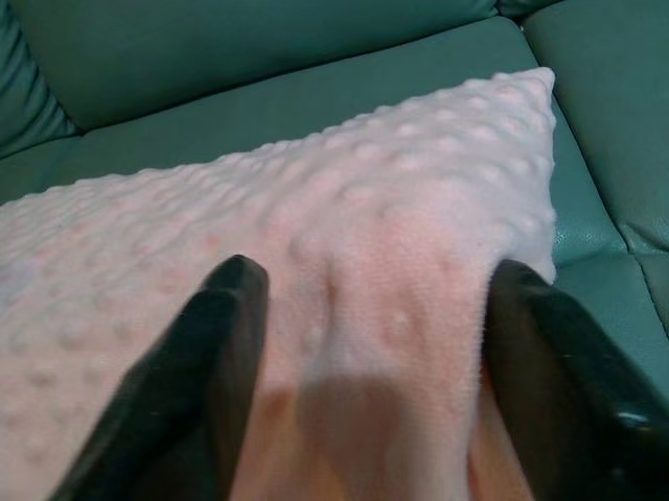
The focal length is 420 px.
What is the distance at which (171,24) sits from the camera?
1.438 ft

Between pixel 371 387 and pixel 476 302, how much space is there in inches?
1.14

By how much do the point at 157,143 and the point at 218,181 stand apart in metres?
0.294

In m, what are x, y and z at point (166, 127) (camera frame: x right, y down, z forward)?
(-0.181, -0.131, 0.463)

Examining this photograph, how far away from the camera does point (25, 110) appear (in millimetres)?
534

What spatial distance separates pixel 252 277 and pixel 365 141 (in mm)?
86

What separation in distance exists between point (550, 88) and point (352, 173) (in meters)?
0.127

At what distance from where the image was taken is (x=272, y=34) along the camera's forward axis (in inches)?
17.01

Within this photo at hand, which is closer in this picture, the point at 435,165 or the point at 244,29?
the point at 435,165

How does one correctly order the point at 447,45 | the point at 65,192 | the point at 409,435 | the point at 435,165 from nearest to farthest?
the point at 409,435
the point at 435,165
the point at 65,192
the point at 447,45

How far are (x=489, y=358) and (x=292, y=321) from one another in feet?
0.160

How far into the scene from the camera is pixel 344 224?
0.357ft

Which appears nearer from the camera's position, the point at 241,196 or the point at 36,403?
the point at 36,403

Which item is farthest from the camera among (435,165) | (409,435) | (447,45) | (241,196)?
(447,45)

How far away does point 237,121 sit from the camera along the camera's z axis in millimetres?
422

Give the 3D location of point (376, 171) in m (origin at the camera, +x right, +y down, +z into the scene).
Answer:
(0.014, -0.023, 0.131)

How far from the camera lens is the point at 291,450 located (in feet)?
0.340

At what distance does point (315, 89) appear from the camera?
1.368 feet

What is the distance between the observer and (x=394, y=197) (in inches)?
4.27

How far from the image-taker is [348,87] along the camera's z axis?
1.327ft

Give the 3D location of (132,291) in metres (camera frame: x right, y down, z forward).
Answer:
(-0.069, 0.016, 0.147)

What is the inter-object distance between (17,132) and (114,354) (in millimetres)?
559
